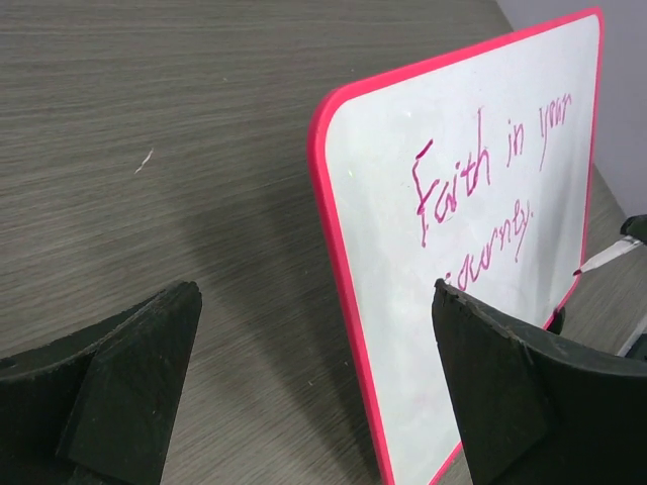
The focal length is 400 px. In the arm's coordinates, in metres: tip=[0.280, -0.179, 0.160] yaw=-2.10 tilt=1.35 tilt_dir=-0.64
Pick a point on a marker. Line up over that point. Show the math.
Marker: pixel (628, 243)
Where the gripper would land: (221, 354)
Offset right in the picture: about 0.249 m
Offset up in the picture: about 0.074 m
Picture right, in the arm's axes = (cos(yaw), sin(yaw)) = (cos(-2.10), sin(-2.10)) = (-0.505, -0.863)
Picture up, in the arm's axes = (-sin(yaw), cos(yaw)) = (0.863, -0.505)
Move = offset right * picture right + offset up * picture up = 0.249 * (-0.505, -0.863) + 0.074 * (0.863, -0.505) = (-0.062, -0.252) m
Target = tip + move = (0.280, -0.179) + (-0.062, -0.252) = (0.218, -0.431) m
Distance to move = sqrt((-0.062)^2 + (-0.252)^2) = 0.260 m
Lined up before the move (within 0.02 m)? 0.260 >= 0.02, so no
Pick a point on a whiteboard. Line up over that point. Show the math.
Whiteboard: pixel (450, 161)
Where the gripper would land: (221, 354)
Offset right in the picture: about 0.080 m
Offset up in the picture: about 0.087 m
Picture right, in the arm's axes = (cos(yaw), sin(yaw)) = (cos(-2.10), sin(-2.10)) = (-0.505, -0.863)
Picture up, in the arm's axes = (-sin(yaw), cos(yaw)) = (0.863, -0.505)
Move = offset right * picture right + offset up * picture up = 0.080 * (-0.505, -0.863) + 0.087 * (0.863, -0.505) = (0.035, -0.113) m
Target = tip + move = (0.280, -0.179) + (0.035, -0.113) = (0.315, -0.292) m
Distance to move = sqrt(0.035^2 + (-0.113)^2) = 0.118 m
Lined up before the move (within 0.02 m)? 0.118 >= 0.02, so no
